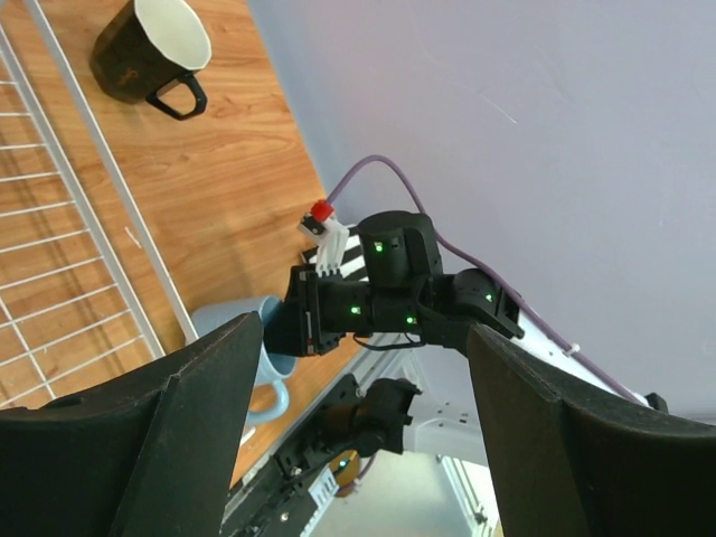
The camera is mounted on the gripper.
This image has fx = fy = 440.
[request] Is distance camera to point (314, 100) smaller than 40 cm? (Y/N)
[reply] N
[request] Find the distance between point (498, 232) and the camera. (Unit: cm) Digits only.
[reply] 73.6
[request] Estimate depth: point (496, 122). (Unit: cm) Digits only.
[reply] 67.9
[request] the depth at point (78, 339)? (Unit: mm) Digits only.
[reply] 394
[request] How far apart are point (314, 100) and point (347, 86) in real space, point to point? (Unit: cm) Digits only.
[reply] 7.0
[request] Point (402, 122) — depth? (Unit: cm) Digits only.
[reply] 74.5
